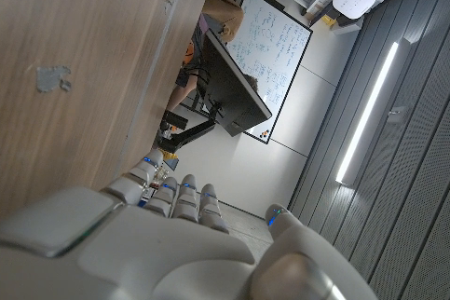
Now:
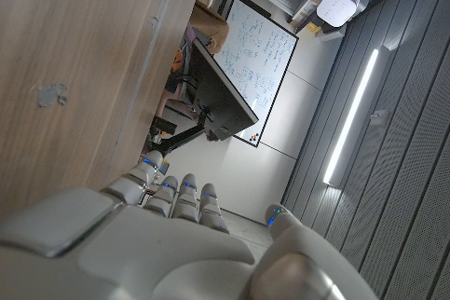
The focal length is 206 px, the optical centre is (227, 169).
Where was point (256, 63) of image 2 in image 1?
[268, 58]
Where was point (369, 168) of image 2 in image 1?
[385, 167]
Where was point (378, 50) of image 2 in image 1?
[398, 44]
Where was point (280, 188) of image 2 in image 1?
[290, 186]
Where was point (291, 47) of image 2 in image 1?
[304, 41]
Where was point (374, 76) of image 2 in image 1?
[392, 71]
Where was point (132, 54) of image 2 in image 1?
[144, 39]
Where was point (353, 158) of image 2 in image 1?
[368, 157]
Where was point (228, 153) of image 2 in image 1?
[238, 149]
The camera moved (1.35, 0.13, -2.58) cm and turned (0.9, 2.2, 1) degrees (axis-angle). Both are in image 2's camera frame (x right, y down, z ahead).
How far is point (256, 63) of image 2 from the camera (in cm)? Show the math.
In image 1: (268, 58)
Lens distortion: small, but non-square pixels can throw off triangulation
Depth by eye ≈ 216.9 cm
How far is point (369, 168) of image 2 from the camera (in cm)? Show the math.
In image 1: (385, 167)
Lens distortion: small
With the camera's turn undone = (385, 167) rotated by (-0.9, -2.2, -1) degrees = (373, 168)
Parallax in x = 373 - 369 = 4 px, too small to triangulate
Depth by eye ≈ 169.5 cm
